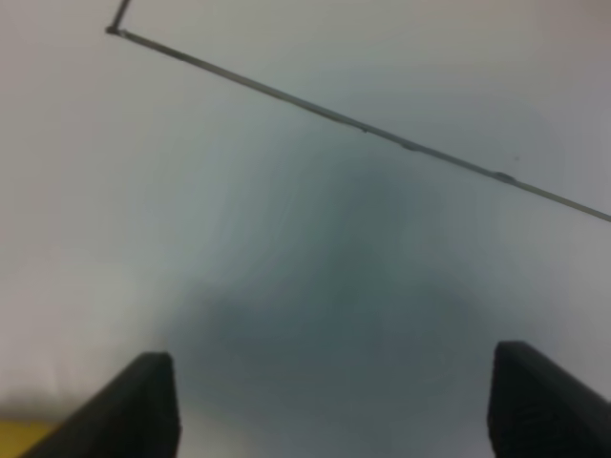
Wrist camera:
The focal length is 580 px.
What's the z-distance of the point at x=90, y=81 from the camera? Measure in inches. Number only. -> 7.6
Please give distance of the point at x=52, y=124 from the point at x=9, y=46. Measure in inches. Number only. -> 1.1
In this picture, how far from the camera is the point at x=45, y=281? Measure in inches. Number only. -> 7.4
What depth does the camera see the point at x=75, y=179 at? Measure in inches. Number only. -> 7.5
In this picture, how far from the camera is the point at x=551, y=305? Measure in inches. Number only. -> 8.3
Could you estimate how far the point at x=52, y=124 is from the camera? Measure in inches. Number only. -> 7.5
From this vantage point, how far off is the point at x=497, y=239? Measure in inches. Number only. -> 8.2
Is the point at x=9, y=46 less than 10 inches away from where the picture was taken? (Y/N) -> Y
